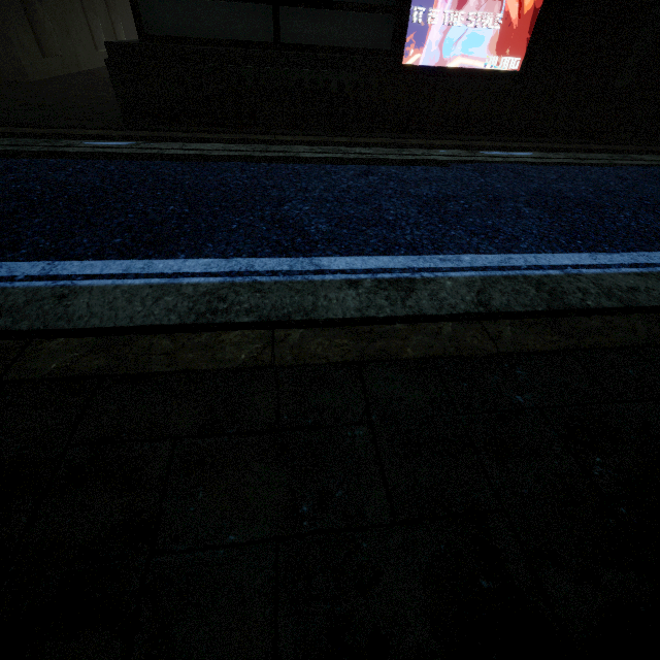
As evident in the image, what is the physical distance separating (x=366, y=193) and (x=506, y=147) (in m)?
3.68

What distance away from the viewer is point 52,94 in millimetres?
6910

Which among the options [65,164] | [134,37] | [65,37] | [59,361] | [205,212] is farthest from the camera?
[134,37]

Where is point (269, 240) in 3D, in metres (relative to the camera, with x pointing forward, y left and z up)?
(2.71, 0.49, 0.73)

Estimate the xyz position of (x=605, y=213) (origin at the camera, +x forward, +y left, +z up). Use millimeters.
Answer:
(3547, -2965, 1247)

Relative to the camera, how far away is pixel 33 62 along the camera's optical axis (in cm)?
819

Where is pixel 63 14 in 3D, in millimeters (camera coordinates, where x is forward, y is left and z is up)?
(9422, 7611, 8995)

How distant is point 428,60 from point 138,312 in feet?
19.3

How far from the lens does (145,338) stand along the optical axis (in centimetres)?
177

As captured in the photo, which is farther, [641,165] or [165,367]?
[641,165]

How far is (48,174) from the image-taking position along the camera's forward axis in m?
3.57

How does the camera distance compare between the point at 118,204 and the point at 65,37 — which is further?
the point at 65,37

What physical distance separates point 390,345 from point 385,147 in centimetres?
464

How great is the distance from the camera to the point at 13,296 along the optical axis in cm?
201

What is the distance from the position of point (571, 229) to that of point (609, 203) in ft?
3.84

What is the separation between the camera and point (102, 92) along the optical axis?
743 cm

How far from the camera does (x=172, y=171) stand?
12.6 ft

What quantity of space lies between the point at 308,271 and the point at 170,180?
2.35 metres

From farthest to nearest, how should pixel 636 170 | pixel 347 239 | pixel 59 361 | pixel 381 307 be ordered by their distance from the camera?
1. pixel 636 170
2. pixel 347 239
3. pixel 381 307
4. pixel 59 361

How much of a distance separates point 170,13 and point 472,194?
5039mm

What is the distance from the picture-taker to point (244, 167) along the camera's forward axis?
4098 mm

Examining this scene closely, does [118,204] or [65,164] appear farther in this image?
[65,164]

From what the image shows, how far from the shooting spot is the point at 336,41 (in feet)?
17.0
